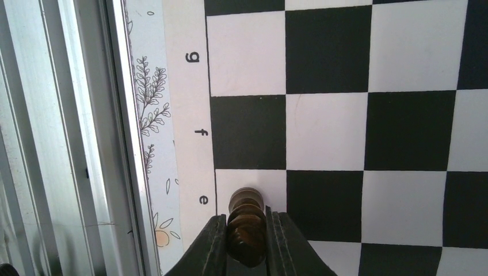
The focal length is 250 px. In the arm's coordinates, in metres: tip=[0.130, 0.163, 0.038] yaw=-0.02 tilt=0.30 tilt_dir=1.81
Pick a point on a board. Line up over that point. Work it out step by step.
Board: at (329, 90)
Spot straight below the gripper: (250, 228)
Offset right in the picture ≈ 0.034 m
Offset up in the picture ≈ 0.053 m
Picture right, in the arm's axes = (cos(yaw), sin(yaw)) = (cos(-0.02), sin(-0.02)) = (1.000, -0.020)
Picture up, in the arm's axes = (-sin(yaw), cos(yaw)) = (0.020, 1.000)
Move = offset right × picture right + offset up × picture up = 0.034 × (1.000, -0.020) + 0.053 × (0.020, 1.000) = (0.035, 0.052) m
Target = tip + move = (0.130, 0.163) + (0.035, 0.052) = (0.165, 0.215) m
Length of the move = √(0.035² + 0.052²) = 0.063 m
Lined up before moving (within 0.02 m)? 0.063 ≥ 0.02, so no
